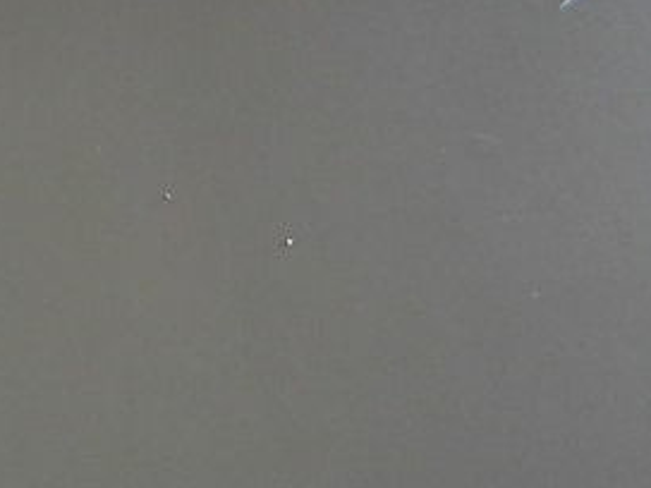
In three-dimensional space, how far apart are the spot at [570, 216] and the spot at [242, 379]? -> 12.1 cm
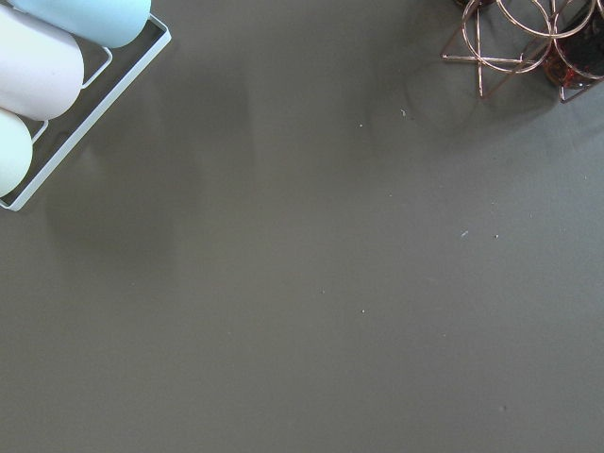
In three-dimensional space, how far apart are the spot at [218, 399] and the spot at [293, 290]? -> 12.0 cm
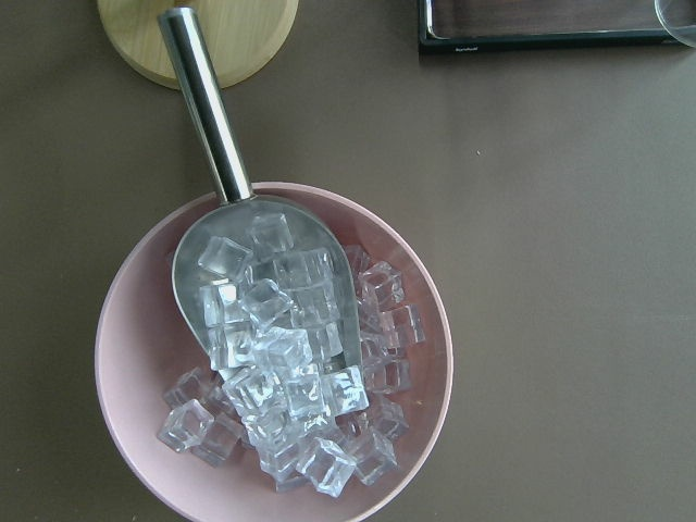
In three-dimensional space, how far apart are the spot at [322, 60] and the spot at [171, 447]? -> 28.4 cm
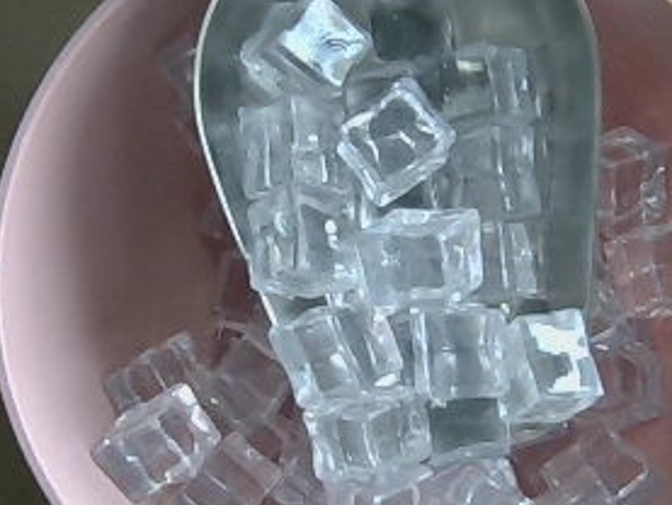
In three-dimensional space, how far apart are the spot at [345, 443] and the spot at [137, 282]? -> 9.4 cm
